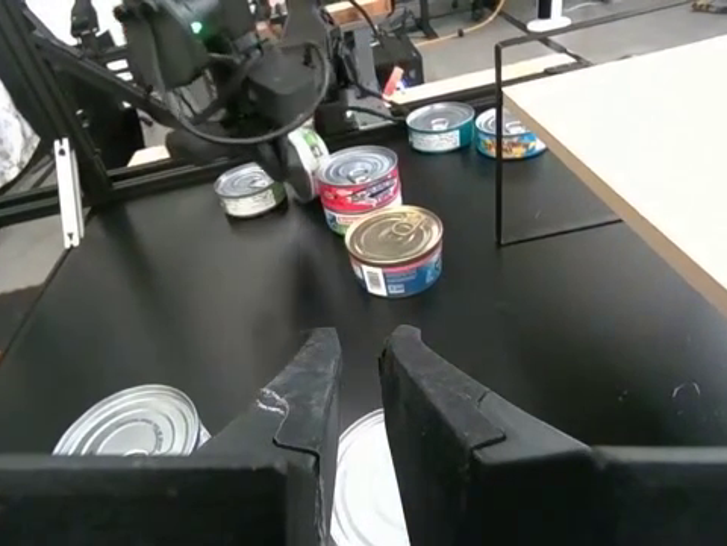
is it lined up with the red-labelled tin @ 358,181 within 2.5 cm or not nope
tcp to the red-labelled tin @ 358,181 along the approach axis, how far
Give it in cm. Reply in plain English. The remaining forward travel before the fingers are even with the red-labelled tin @ 358,181 is 39.0 cm.
